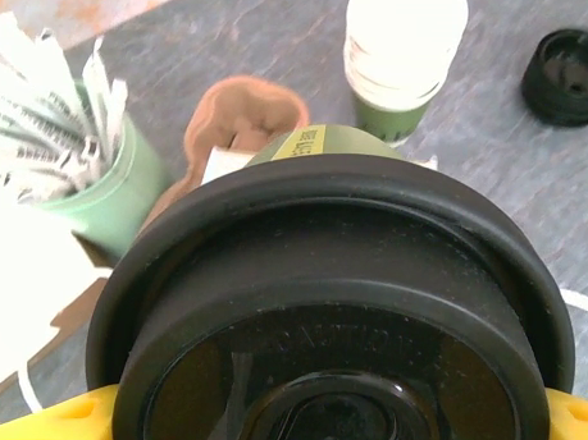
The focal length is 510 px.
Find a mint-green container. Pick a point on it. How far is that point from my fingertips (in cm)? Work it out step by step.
Where the fingertips would meet: pixel (329, 416), depth ≈ 9.4 cm
Mint-green container: pixel (105, 212), depth ≈ 40.4 cm
Ahead = object depth − fingertip depth = 40.4 − 9.4 = 31.0 cm
Right of the fingertips ≈ -17.6 cm
Down from the fingertips ≈ -4.8 cm
Total distance = √(ahead² + right² + down²) = √(31.0² + (-17.6)² + (-4.8)²) = 36.0 cm
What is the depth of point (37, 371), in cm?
48.2
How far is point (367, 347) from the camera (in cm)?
7.1
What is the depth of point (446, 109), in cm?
54.7
